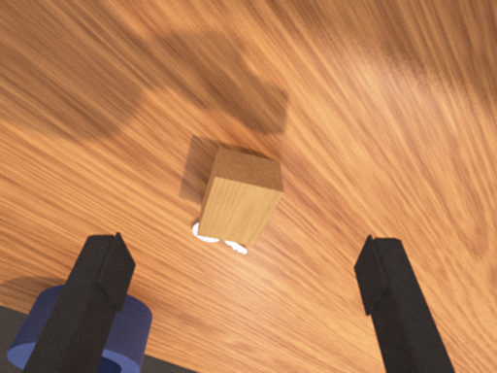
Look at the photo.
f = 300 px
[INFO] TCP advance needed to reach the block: 0.040 m
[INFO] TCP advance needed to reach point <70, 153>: 0.064 m
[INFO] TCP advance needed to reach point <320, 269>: 0.063 m
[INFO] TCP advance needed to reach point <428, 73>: 0.068 m
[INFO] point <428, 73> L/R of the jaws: Right
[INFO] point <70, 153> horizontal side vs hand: Left
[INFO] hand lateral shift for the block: 0.003 m to the left
